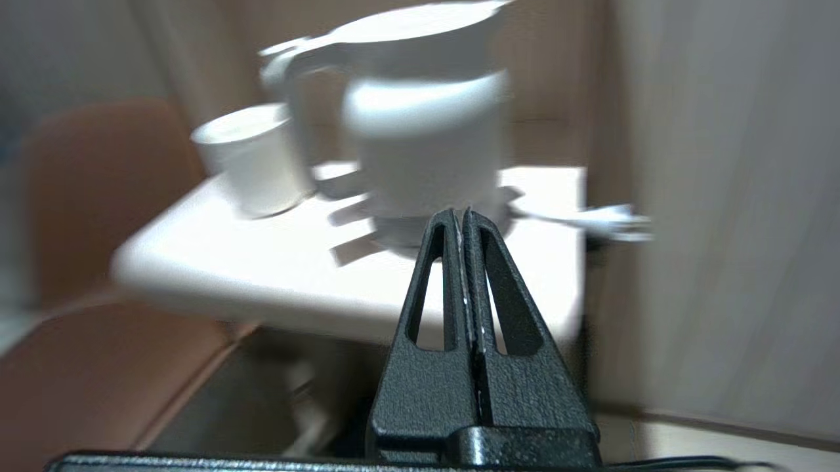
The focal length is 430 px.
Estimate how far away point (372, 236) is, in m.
0.41
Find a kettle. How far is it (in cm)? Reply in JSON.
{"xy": [420, 111], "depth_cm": 30.1}
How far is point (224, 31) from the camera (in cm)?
63.1
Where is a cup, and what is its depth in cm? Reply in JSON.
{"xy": [252, 161], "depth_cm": 44.6}
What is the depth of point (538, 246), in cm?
37.1
